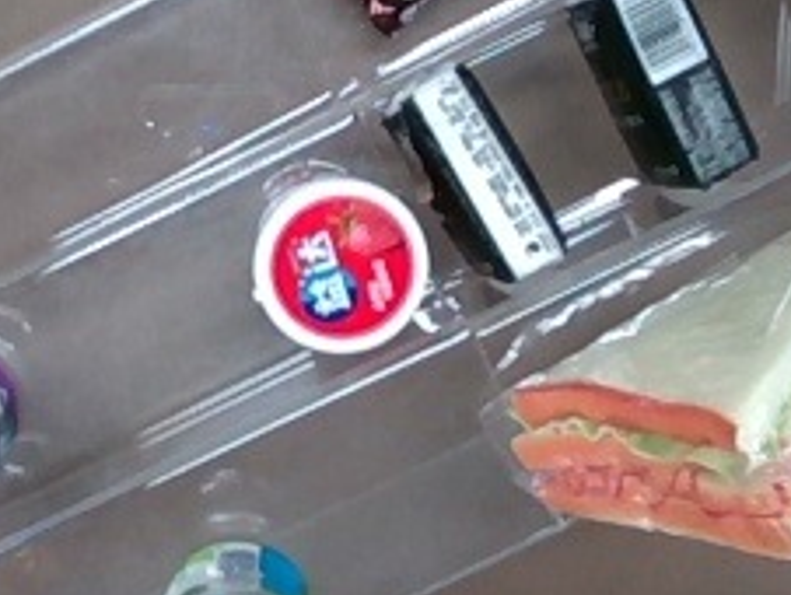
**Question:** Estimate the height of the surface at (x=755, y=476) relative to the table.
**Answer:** around 25 cm

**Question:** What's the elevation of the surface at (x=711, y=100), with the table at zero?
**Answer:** around 14 cm

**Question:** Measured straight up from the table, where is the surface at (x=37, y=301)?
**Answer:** around 0 cm

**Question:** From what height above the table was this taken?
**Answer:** around 59 cm

